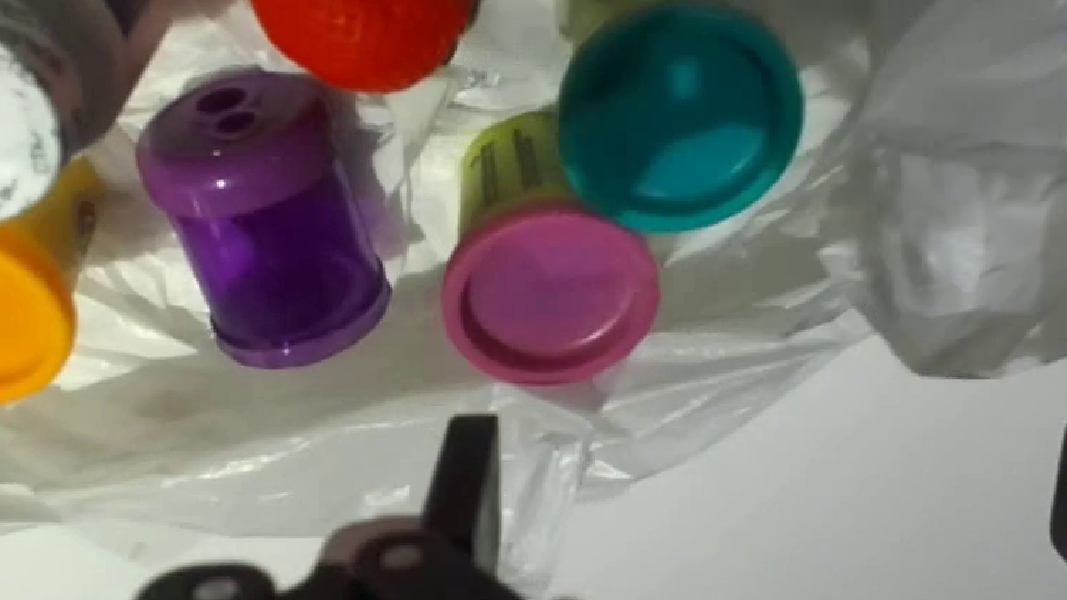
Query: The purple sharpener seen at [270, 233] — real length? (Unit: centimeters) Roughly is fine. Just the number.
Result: 7
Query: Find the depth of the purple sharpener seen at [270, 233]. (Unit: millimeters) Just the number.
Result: 238
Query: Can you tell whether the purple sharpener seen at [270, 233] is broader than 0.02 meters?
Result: yes
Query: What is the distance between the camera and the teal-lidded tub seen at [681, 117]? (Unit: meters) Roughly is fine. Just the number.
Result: 0.21
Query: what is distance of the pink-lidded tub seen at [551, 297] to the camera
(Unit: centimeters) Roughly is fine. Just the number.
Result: 23
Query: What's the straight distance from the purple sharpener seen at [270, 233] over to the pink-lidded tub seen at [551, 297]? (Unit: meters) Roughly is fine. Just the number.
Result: 0.07
